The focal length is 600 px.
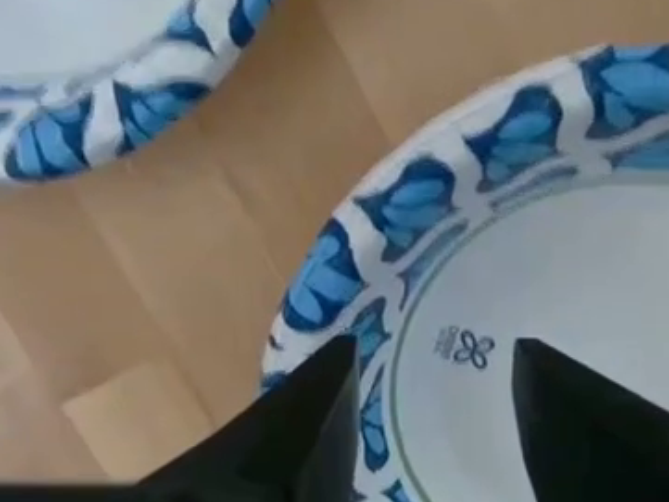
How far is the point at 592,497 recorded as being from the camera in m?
0.073

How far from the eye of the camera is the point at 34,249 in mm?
195

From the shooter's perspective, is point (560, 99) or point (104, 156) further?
point (104, 156)

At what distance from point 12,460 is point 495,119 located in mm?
197

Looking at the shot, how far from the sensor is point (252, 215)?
18.1cm

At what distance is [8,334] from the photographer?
0.203m

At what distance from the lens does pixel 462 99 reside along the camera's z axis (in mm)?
164

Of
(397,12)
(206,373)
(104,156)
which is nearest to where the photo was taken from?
(104,156)

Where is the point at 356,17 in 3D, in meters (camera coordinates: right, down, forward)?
(0.006, -0.063, 0.165)

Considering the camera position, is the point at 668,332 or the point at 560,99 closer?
the point at 560,99

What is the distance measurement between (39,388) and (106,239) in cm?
5.8

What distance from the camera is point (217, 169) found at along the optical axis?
0.180 meters

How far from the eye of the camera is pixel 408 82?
16.6 cm

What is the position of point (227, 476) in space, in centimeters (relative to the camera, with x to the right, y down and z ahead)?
(-1.1, 2.3, 6.1)

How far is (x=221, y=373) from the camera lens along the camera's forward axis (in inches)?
7.56

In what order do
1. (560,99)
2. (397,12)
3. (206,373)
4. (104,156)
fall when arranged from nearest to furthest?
(560,99), (104,156), (397,12), (206,373)

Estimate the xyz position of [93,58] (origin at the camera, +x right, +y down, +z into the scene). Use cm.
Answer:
(-6.6, -5.3, 17.2)

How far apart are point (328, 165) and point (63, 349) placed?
4.20 inches

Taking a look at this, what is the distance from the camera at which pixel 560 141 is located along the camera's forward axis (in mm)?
127

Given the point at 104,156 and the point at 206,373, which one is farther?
the point at 206,373

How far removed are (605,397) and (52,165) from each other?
124 millimetres

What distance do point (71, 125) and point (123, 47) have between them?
0.042m

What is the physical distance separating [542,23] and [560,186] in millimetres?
44
